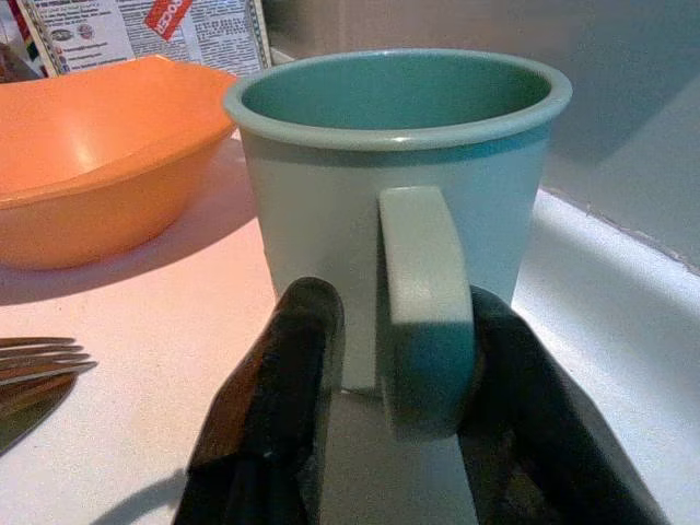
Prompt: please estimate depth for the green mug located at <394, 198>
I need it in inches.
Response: 3.3 in

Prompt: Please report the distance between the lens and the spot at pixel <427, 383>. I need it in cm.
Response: 6.9 cm

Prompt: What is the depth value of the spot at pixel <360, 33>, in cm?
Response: 25.7 cm

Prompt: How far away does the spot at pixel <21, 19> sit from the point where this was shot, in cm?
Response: 25.7 cm

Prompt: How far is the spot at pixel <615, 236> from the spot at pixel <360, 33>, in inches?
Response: 7.5 in

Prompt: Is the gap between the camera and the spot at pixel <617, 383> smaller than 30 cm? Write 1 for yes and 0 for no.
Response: 1

